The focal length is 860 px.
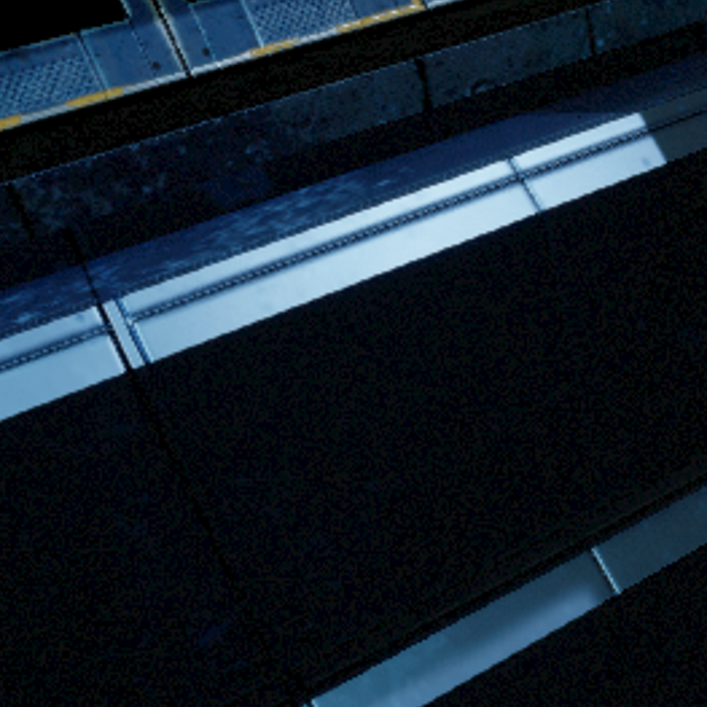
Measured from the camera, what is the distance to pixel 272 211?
175cm

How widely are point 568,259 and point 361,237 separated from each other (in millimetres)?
402

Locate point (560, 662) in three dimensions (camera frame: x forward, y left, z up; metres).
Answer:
(1.93, -0.49, -0.74)

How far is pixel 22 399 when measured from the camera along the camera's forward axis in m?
1.40

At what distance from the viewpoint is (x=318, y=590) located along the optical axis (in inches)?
65.0

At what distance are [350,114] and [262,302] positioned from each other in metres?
0.57

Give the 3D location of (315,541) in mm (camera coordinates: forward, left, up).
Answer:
(1619, 62, -357)

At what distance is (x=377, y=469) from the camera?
162 centimetres

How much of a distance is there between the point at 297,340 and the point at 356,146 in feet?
1.86

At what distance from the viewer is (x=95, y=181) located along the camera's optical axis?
175 cm

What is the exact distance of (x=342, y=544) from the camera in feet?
5.38

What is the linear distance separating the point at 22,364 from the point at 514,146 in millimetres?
959

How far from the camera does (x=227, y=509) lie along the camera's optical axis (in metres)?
1.54

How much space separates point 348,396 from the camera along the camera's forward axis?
1.56 metres

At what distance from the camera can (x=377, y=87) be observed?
6.10 ft

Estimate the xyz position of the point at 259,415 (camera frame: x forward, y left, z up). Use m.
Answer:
(1.51, 0.15, -0.11)

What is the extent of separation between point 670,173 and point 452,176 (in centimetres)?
43
